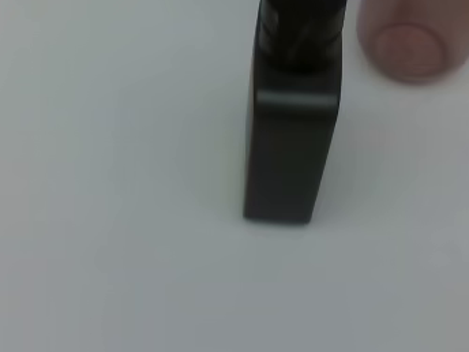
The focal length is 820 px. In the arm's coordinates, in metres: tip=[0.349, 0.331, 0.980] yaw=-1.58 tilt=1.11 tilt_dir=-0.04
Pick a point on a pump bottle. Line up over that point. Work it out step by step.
Pump bottle: pixel (293, 113)
Going straight down, the gripper lands: below the picture
Error right in the picture: about 0.041 m
Error up in the picture: about 0.140 m
Picture right, in the arm's axes = (cos(yaw), sin(yaw)) = (cos(-1.58), sin(-1.58)) = (-0.009, -1.000)
Picture up, in the arm's axes = (-sin(yaw), cos(yaw)) = (1.000, -0.009)
Move = error right * picture right + error up * picture up = 0.041 * (-0.009, -1.000) + 0.140 * (1.000, -0.009) = (0.140, -0.042) m
Goal = tip + move = (0.349, 0.331) + (0.140, -0.042) = (0.489, 0.289) m
Length of the move = sqrt(0.140^2 + (-0.042)^2) = 0.146 m
Lined up to begin with (within 0.02 m)? 0.146 >= 0.02, so no
